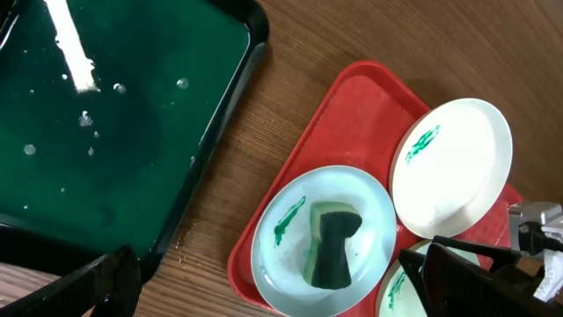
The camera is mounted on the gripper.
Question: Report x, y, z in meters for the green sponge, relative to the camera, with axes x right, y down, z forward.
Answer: (0.057, 0.061, 0.305)

